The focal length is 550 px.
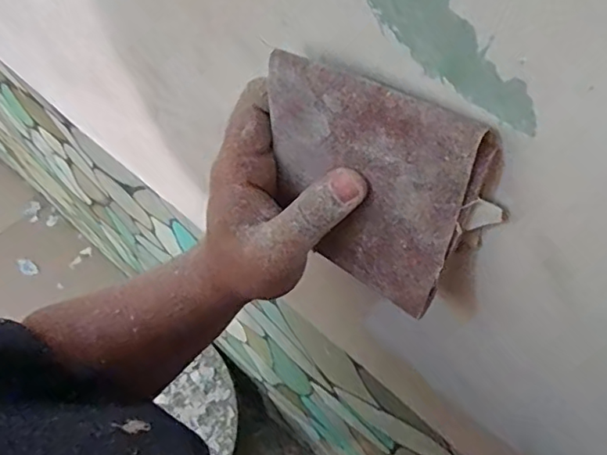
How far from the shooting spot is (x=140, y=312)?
366 mm

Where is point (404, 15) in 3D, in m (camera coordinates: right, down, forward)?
(0.036, -0.077, 0.199)

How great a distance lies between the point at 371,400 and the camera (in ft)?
2.142

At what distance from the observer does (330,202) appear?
263mm

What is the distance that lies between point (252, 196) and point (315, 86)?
0.069 meters

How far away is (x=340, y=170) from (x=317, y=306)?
1.183 ft

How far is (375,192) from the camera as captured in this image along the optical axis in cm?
26.5

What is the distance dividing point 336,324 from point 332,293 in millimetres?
36

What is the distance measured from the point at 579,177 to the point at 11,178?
6.561 ft

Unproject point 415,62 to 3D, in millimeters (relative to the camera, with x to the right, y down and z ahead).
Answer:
(43, -63, 211)

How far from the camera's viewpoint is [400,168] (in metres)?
0.241

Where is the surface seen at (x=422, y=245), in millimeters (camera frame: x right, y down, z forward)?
(58, 8, 266)

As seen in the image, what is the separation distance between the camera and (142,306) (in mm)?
366

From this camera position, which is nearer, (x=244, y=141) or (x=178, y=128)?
(x=244, y=141)

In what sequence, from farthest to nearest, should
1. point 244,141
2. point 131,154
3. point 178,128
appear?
point 131,154
point 178,128
point 244,141

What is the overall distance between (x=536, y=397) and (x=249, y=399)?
3.464ft

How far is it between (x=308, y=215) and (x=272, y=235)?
2.1cm

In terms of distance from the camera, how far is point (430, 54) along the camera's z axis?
0.663 feet

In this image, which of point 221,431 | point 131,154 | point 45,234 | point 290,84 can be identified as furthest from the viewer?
point 45,234

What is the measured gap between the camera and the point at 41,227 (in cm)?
184.2

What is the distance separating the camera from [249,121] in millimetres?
266

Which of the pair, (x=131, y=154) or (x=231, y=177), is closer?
(x=231, y=177)

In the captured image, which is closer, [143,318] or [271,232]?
[271,232]
